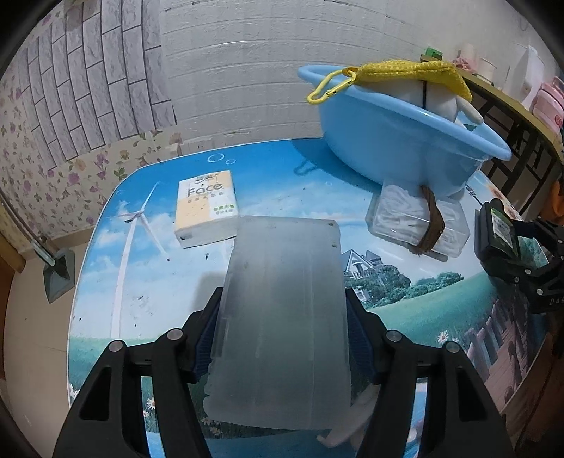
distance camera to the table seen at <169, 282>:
13.2 cm
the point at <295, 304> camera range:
9.6 cm
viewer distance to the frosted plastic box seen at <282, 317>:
9.1 cm
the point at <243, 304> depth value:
9.2 cm
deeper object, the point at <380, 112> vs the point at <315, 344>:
the point at <380, 112>
